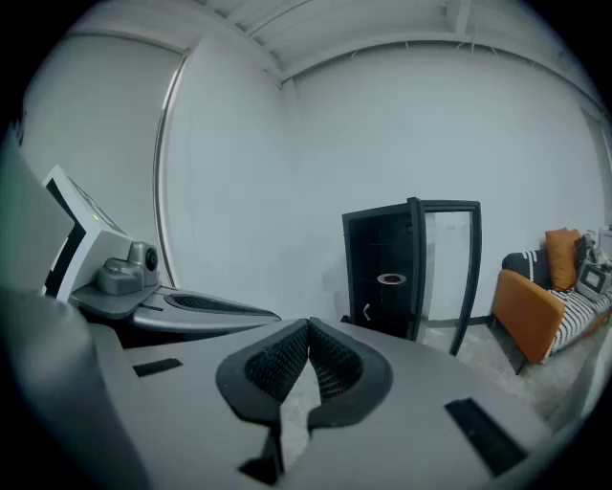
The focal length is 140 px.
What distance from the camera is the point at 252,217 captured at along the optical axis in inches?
40.51

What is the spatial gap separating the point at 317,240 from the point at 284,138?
1095mm

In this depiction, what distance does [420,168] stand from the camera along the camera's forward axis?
0.862 metres

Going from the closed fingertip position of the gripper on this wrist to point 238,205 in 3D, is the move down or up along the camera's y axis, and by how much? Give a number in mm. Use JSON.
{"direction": "up", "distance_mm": 338}

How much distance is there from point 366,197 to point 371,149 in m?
0.411

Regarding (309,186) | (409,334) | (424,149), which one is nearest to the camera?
(409,334)

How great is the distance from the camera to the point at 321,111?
113.6 cm

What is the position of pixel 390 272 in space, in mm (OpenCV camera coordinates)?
(562, 182, 902)

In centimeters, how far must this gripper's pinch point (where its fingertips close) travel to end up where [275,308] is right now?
116.8

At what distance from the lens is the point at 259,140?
106.1cm

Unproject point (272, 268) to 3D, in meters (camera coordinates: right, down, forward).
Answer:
(-0.291, 0.184, 1.136)

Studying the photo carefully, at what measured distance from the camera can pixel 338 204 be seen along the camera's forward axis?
1.231 meters

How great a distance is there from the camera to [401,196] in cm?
97.5

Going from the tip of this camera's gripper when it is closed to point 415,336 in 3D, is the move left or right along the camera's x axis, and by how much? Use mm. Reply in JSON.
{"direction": "right", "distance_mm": 477}

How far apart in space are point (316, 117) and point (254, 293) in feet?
5.653

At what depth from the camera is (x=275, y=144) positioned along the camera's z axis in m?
1.183

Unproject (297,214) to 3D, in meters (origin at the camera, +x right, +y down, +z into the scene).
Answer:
(-0.098, -0.291, 1.348)

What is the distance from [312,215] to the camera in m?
1.372

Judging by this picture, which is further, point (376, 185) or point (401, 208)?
point (376, 185)

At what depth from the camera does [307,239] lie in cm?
144.0

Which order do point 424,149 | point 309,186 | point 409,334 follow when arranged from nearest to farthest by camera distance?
point 409,334, point 424,149, point 309,186

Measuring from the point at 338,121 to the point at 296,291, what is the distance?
164.8cm

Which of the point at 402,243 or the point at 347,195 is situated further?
the point at 347,195

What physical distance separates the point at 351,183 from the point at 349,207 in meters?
0.205

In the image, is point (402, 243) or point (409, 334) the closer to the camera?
point (409, 334)

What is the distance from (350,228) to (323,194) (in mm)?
643

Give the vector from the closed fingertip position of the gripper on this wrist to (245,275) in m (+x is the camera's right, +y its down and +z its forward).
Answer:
(-0.438, 0.156, 0.858)
